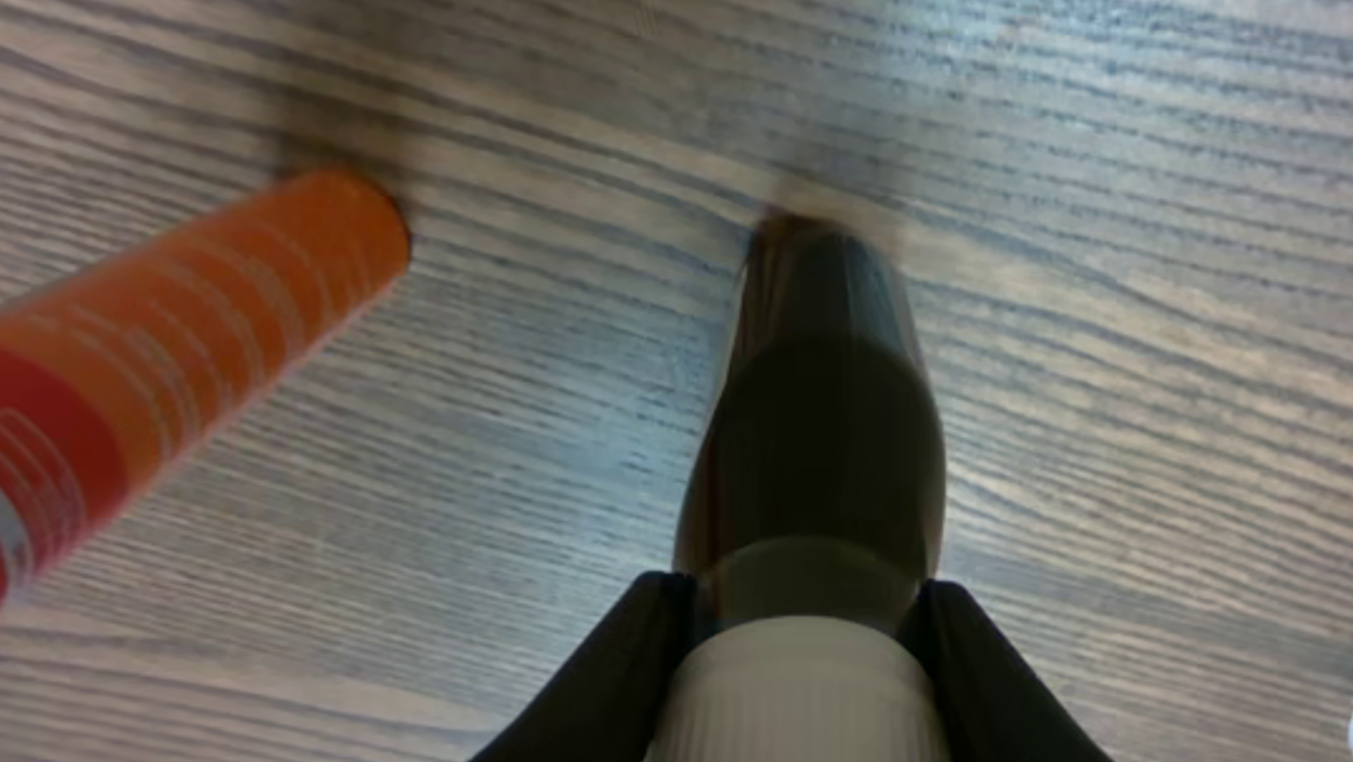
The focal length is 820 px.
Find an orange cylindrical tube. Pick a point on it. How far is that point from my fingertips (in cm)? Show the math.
Where the fingertips would meet: pixel (790, 618), depth ≈ 9.5 cm
Orange cylindrical tube: pixel (194, 365), depth ≈ 10.5 cm
Forward = object depth − fingertip depth = 10.5 − 9.5 = 1.0 cm
Right of the fingertips ≈ -7.8 cm
Down from the fingertips ≈ -2.9 cm
Straight-line distance = √(forward² + right² + down²) = √(1.0² + (-7.8)² + (-2.9)²) = 8.4 cm
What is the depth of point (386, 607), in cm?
19.9
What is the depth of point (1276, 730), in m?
0.207
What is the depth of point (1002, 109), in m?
0.144
